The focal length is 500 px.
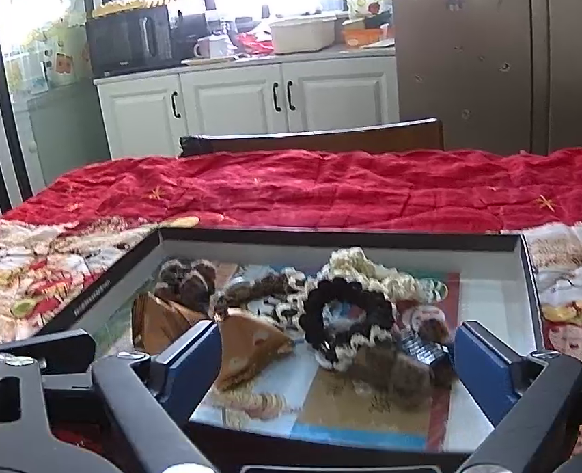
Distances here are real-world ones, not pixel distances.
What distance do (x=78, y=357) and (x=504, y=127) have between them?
139.2 cm

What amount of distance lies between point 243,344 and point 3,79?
1896 mm

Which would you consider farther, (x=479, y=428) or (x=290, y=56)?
(x=290, y=56)

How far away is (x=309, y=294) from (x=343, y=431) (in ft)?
0.308

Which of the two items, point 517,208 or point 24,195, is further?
point 24,195

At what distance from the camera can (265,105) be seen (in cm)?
191.4

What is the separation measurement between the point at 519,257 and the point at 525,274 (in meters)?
0.030

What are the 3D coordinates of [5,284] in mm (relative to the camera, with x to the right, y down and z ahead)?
(-298, 53, 471)

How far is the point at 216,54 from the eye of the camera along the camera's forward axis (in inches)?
77.82

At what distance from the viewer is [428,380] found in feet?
0.837

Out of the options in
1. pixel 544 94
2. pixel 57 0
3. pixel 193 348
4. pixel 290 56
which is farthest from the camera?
pixel 57 0

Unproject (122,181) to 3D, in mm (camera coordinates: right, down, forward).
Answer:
(-238, -74, 687)

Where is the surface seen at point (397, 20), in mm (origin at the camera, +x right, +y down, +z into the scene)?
(291, -602, 1309)

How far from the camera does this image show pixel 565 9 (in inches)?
45.02

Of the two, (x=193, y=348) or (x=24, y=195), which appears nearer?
(x=193, y=348)

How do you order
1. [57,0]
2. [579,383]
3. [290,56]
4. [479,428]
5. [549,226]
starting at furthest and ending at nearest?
[57,0] → [290,56] → [549,226] → [479,428] → [579,383]

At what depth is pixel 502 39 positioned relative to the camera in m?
1.239

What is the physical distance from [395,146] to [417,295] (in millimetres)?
494

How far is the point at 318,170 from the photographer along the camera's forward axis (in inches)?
25.07

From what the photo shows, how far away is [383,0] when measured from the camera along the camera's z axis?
5.887 ft

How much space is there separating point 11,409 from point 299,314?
253mm

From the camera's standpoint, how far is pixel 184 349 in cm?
11.3

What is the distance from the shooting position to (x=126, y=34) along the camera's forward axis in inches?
78.13
